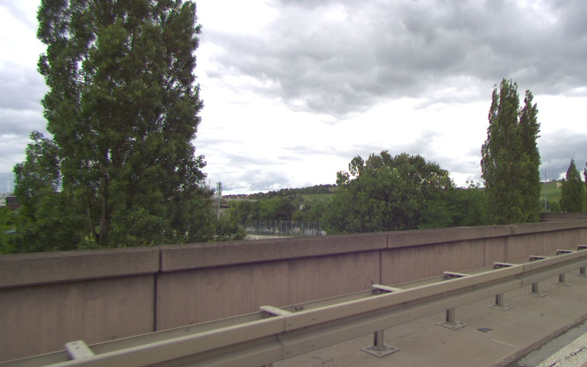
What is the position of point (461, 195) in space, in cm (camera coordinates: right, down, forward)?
(1897, 133, 4554)

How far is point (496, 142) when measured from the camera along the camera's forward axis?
41.5 metres

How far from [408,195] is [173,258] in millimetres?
33173

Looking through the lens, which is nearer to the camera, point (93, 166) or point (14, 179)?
point (93, 166)

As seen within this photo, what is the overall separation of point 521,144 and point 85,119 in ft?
131

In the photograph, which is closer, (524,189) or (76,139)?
(76,139)

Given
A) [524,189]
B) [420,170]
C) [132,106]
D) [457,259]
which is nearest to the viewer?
[457,259]

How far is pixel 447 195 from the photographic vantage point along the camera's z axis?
161ft

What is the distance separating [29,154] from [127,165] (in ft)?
14.5

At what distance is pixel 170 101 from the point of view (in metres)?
16.2

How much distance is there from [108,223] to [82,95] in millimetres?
3839

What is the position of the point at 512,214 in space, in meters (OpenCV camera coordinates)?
(22.17, 3.05, 40.39)

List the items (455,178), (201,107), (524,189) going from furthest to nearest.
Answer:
1. (455,178)
2. (524,189)
3. (201,107)

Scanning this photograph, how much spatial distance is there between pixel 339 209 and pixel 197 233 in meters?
27.4

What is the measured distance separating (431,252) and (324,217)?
37595 millimetres

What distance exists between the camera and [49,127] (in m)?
14.2

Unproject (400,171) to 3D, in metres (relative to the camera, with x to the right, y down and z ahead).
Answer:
(12.41, -1.35, 47.38)

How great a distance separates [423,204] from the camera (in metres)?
43.4

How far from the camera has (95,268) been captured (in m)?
13.9

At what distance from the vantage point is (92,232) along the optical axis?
1612 centimetres

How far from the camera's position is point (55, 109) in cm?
1479

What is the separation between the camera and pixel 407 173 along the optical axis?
155 ft

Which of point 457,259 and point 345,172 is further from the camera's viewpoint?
point 345,172
